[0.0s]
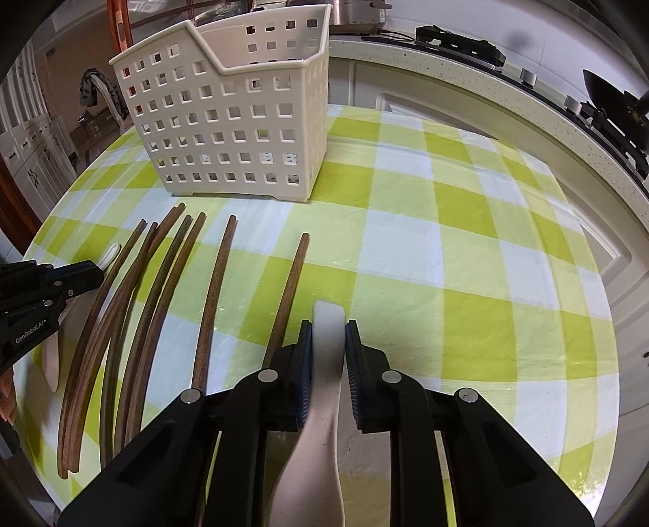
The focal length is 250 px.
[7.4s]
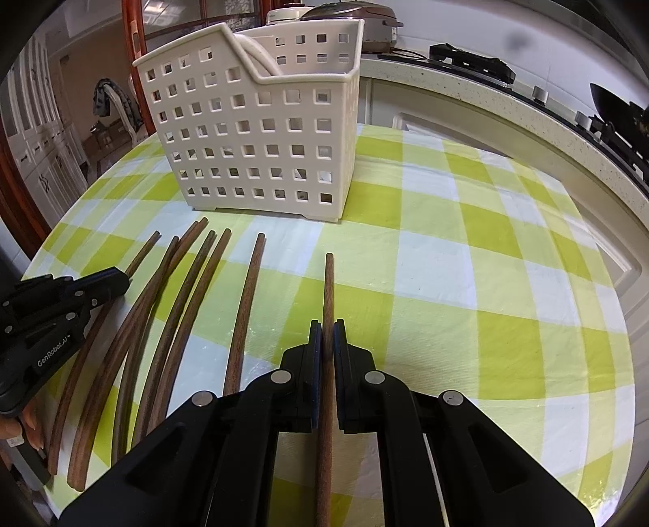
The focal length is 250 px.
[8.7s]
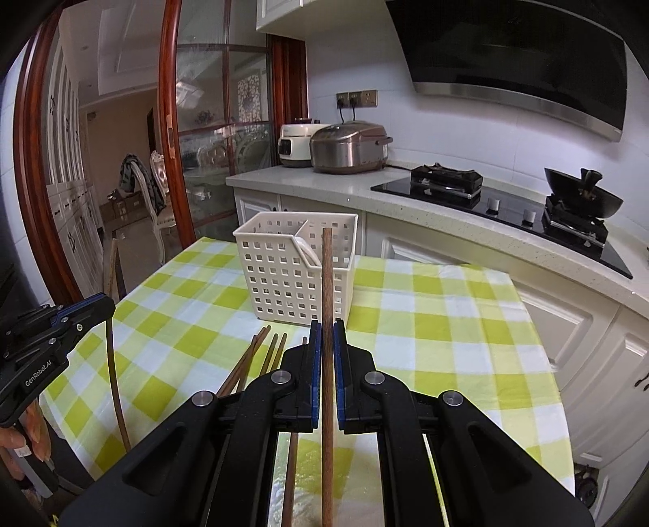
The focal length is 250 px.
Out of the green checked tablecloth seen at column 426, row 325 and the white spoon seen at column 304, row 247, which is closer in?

the white spoon

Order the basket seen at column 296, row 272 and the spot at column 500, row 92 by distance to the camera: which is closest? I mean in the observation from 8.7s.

the basket seen at column 296, row 272

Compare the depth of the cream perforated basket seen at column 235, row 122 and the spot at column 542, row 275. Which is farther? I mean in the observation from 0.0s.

the spot at column 542, row 275

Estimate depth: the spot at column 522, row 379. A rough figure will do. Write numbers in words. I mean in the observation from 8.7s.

two hundred thirty-seven millimetres

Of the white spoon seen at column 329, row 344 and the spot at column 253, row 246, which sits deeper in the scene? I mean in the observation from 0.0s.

the spot at column 253, row 246

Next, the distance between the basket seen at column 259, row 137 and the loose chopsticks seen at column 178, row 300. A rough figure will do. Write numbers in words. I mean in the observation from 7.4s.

one hundred fifteen millimetres

